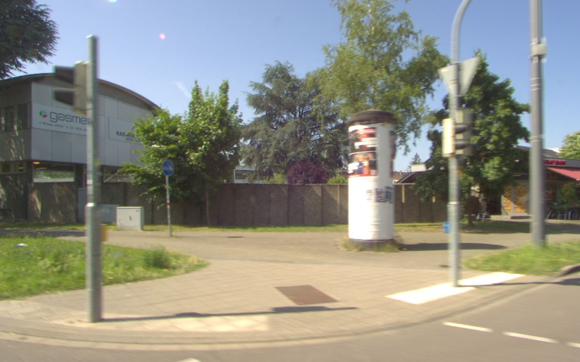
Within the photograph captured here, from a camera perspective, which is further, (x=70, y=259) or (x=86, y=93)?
(x=70, y=259)

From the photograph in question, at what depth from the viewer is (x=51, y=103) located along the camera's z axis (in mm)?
26327

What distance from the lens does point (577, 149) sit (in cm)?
3036

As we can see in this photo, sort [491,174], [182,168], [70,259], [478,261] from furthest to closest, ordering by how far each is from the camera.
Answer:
[182,168] > [491,174] > [478,261] > [70,259]

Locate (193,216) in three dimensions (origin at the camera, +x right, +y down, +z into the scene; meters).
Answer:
(-5.66, 2.06, 23.40)

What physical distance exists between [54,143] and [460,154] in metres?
26.9

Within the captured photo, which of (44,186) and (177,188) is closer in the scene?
(177,188)

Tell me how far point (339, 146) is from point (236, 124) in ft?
91.1

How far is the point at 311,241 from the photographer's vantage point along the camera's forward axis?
14186 millimetres

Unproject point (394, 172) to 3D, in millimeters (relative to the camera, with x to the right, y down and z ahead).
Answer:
(3350, -247, 12378)

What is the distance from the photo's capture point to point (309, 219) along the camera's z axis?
75.0ft

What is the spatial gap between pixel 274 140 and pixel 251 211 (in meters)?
22.4

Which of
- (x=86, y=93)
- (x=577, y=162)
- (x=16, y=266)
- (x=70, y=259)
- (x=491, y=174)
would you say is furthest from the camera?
(x=577, y=162)

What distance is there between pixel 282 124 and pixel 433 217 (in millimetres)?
33807

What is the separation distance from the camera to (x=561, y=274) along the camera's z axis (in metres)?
7.54

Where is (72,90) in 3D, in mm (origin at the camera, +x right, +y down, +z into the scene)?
(-2612, -1045, 4907)

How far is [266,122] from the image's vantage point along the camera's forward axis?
49274mm

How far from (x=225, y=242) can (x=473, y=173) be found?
38.4ft

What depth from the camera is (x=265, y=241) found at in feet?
46.9

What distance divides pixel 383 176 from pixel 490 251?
413cm

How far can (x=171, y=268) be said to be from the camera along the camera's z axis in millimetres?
8066

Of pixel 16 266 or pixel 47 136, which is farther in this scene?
pixel 47 136

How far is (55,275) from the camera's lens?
272 inches
